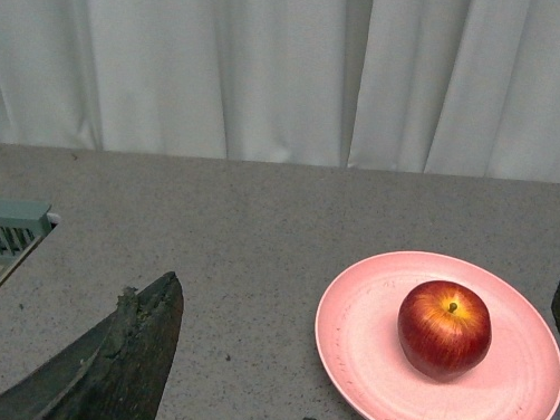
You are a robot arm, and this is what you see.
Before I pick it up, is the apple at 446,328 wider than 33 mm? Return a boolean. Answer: True
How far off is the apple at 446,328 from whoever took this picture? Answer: 14.3 in
